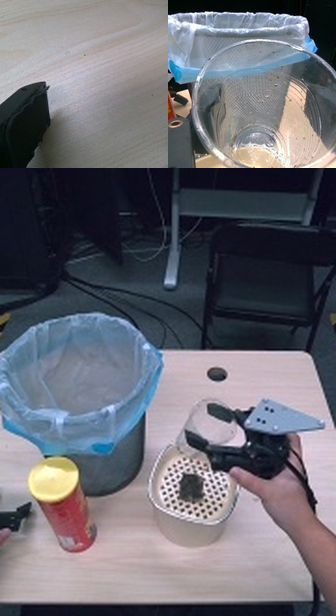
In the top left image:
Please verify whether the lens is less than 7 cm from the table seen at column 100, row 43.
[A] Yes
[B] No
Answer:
[B] No
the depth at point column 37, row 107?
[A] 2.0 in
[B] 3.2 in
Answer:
[B] 3.2 in
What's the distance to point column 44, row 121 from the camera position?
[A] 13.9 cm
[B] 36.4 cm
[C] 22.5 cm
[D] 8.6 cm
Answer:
[D] 8.6 cm
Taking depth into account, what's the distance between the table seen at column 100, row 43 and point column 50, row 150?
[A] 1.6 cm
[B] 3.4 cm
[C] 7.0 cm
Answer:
[C] 7.0 cm
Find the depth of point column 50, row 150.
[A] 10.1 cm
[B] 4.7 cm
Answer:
[A] 10.1 cm
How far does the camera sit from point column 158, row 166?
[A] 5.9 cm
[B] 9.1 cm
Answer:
[B] 9.1 cm
